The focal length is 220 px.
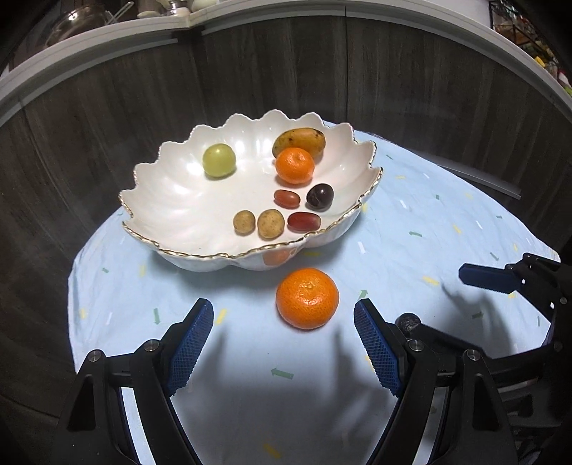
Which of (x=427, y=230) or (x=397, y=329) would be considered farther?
(x=427, y=230)

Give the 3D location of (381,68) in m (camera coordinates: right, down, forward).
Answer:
(0.203, -0.360, 0.312)

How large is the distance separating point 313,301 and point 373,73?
0.465 m

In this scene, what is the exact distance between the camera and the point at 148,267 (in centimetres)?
20.1

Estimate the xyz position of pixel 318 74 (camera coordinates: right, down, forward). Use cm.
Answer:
(7.6, -36.4, 36.9)

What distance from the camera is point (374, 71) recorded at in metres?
0.323

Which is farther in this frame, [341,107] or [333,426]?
[341,107]

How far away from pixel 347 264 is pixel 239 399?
5.65 inches

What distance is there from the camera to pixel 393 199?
0.801 ft

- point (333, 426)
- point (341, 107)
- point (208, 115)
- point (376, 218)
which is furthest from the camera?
point (208, 115)

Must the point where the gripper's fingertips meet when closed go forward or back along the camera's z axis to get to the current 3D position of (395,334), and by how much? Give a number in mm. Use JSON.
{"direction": "back", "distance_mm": 52}

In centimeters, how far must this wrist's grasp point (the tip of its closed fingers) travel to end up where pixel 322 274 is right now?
4.0

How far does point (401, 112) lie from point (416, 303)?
0.428 m

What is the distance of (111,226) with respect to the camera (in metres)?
0.253

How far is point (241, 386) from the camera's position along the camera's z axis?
0.129 meters

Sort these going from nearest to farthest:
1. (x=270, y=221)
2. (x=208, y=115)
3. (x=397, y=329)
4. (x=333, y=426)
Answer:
(x=397, y=329) → (x=333, y=426) → (x=270, y=221) → (x=208, y=115)

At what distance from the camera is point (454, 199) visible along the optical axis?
0.235 m

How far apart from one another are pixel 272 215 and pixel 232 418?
17.1 centimetres

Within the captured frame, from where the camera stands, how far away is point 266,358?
142 mm

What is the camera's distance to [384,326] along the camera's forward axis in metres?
0.085

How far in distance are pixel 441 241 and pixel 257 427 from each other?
0.245 meters

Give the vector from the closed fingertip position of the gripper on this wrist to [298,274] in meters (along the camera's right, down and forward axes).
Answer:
(0.011, -0.013, 0.024)

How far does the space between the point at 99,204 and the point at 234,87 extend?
1.337 feet

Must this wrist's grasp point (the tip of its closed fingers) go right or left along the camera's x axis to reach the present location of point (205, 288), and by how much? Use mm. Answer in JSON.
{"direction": "left", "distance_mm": 70}

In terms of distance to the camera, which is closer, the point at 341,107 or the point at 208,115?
the point at 341,107

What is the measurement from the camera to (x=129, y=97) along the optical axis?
10.82 inches

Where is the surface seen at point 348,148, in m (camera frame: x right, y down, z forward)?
(0.080, -0.116, 0.245)
